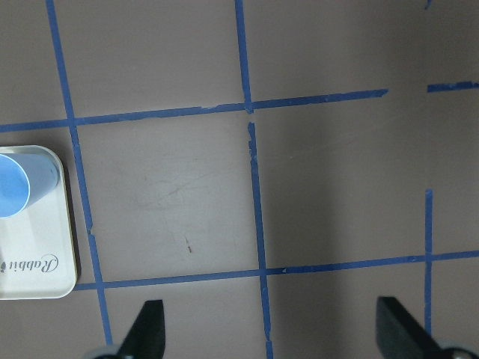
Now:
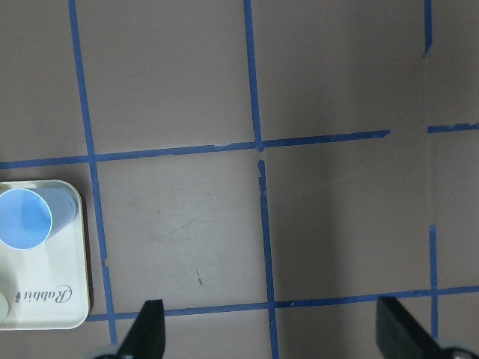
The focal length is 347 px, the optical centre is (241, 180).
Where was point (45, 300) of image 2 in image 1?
[31, 269]
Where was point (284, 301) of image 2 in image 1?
[276, 267]
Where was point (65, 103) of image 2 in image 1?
[40, 62]
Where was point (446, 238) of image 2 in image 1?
[443, 202]
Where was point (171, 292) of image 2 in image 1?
[160, 260]
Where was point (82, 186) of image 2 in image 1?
[63, 152]
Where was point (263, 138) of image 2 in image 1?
[252, 99]
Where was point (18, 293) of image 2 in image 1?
[3, 263]
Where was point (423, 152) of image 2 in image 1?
[422, 112]
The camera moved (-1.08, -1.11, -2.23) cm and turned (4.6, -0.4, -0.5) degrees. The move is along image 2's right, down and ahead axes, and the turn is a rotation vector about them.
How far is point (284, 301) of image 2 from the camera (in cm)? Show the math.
Match in image 1: (276, 267)
Lens distortion: small
With the camera's turn undone = (276, 267) rotated by (-4.6, 0.4, 0.5) degrees = (278, 298)
Parallax in x = 278 - 284 = -6 px, too small to triangulate
Depth ≈ 51.7 cm
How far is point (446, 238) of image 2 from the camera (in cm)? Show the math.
Match in image 1: (443, 202)
Lens distortion: small
With the camera's turn undone = (443, 202) rotated by (-4.6, 0.4, 0.5) degrees = (448, 232)
Parallax in y = 232 - 238 = -6 px, too small to triangulate
Depth ≈ 50.3 cm
